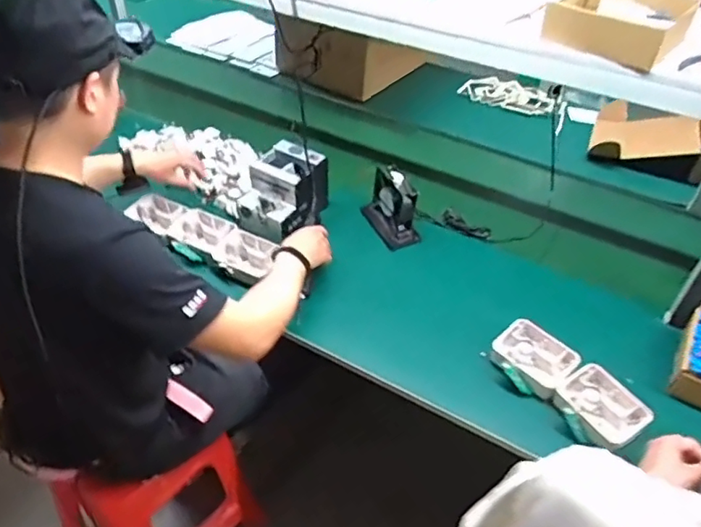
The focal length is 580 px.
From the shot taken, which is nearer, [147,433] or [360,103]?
[147,433]

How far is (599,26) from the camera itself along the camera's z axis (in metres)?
0.86

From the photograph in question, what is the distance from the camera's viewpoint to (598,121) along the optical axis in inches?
71.91

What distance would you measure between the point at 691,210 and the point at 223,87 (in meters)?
1.41

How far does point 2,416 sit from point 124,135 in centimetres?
78.2

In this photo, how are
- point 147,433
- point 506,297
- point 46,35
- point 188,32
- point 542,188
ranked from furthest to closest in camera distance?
1. point 188,32
2. point 542,188
3. point 506,297
4. point 147,433
5. point 46,35

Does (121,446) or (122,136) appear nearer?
(121,446)

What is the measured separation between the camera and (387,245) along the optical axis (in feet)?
4.18

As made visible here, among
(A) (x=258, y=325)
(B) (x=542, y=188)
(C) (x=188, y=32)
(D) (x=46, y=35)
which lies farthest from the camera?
(C) (x=188, y=32)

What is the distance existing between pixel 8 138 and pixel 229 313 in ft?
1.22

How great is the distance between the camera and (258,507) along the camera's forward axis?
1457 millimetres

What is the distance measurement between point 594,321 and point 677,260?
1.246 ft

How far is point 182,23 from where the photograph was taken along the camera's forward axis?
6.510 ft

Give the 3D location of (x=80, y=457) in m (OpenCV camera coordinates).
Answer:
(-0.452, 0.323, 0.963)

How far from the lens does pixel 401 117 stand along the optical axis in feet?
5.96

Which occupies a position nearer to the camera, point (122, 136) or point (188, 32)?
point (122, 136)

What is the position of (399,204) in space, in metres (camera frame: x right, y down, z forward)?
(0.105, -0.128, 1.242)

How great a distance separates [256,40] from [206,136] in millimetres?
586

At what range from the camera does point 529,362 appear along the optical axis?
3.483 feet

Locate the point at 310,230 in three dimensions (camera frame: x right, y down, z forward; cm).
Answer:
(-7.7, -6.3, 110.8)

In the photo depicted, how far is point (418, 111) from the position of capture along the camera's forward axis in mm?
1826

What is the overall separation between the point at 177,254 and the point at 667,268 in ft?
3.52

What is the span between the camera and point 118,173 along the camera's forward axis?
1172mm
